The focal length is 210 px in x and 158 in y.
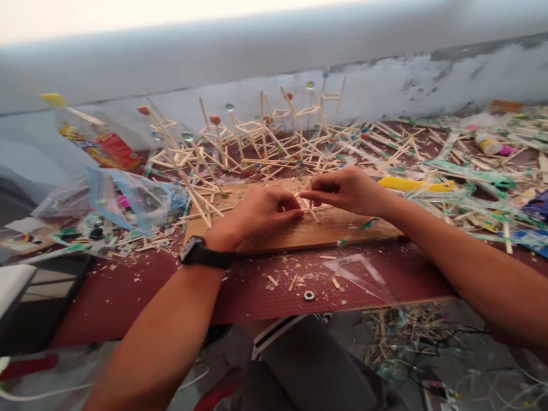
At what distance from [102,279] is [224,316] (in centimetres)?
21.5

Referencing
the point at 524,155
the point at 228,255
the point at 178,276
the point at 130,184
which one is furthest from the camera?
the point at 524,155

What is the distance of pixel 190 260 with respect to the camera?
0.777 feet

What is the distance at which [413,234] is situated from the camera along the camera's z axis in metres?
0.250

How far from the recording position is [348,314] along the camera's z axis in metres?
0.920

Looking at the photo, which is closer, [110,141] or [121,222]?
[121,222]

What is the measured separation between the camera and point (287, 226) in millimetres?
321

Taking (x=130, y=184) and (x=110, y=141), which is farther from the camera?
(x=110, y=141)

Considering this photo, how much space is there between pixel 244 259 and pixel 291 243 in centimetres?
8.0

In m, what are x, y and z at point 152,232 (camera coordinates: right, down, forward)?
(-0.214, 0.067, 0.386)

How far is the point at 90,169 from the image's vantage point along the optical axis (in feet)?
1.237

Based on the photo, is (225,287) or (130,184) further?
(130,184)

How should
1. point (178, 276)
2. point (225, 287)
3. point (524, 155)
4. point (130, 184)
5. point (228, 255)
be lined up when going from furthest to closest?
1. point (524, 155)
2. point (130, 184)
3. point (225, 287)
4. point (228, 255)
5. point (178, 276)

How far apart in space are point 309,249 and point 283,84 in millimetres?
554

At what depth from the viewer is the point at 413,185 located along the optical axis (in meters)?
0.352

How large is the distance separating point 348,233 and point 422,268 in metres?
0.115

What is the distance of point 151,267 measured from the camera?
1.089 feet

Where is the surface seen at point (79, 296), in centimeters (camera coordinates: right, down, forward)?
(-28.5, 17.9, 31.7)

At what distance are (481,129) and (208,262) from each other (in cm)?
71.1

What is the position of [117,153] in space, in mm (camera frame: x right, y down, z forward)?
(-366, -156, 540)

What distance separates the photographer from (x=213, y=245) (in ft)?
0.792

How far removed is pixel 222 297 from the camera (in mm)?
277

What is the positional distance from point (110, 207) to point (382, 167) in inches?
20.97
